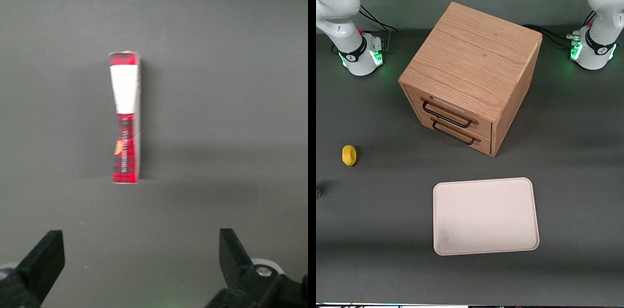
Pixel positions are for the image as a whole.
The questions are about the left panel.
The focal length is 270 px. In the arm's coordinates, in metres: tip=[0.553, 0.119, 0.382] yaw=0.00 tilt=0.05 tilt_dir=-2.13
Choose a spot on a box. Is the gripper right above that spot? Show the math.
Box: pixel (125, 119)
Going straight down, the gripper lands at: (156, 133)
Offset right in the image: about -0.046 m
Offset up in the image: about 0.039 m
Image right, in the arm's axes = (cos(yaw), sin(yaw)) = (cos(0.00), sin(0.00)) = (1.000, 0.000)
Image up, in the arm's axes = (-sin(yaw), cos(yaw)) = (0.000, 1.000)
Move = offset right * image right + offset up * image up = -0.046 * (1.000, 0.000) + 0.039 * (0.000, 1.000) = (-0.046, 0.039) m
Goal = tip + move = (0.553, 0.119) + (-0.046, 0.039) = (0.507, 0.158) m
Length of the move = sqrt((-0.046)^2 + 0.039^2) = 0.060 m
Lined up (within 0.02 m)? 0.060 >= 0.02, so no
